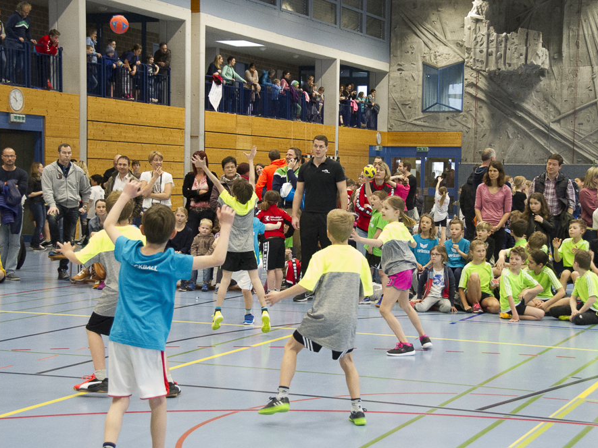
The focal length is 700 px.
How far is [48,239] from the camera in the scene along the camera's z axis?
1542 cm

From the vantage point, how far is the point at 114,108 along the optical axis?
1731 centimetres

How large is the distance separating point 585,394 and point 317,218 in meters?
4.39

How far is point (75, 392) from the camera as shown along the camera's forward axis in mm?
5140

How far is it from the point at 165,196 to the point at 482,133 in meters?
19.4

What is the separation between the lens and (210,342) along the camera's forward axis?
697 centimetres

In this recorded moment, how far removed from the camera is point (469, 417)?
456cm

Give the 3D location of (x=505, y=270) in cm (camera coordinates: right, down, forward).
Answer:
(256, 58, 870)

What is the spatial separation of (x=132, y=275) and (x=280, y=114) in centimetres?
2015

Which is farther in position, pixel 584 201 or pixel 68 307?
pixel 584 201

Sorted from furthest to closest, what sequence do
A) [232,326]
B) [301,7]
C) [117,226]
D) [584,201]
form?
1. [301,7]
2. [584,201]
3. [232,326]
4. [117,226]

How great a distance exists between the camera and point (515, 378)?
5.62m

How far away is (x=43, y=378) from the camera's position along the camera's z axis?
18.0 feet

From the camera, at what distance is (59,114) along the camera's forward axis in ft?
52.3

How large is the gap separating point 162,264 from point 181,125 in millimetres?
16240

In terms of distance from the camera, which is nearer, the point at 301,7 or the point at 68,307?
the point at 68,307

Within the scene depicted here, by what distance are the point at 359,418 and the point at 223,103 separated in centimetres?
1744

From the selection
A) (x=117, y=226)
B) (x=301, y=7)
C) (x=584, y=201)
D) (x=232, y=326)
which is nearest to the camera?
(x=117, y=226)

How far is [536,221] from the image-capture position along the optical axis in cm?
1004

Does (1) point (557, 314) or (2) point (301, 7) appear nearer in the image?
(1) point (557, 314)

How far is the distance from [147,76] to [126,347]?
15.8 metres

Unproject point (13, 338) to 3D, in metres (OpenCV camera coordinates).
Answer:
(-2.83, 1.14, 7.02)

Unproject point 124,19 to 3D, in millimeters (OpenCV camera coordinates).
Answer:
(-4024, -4735, 16300)
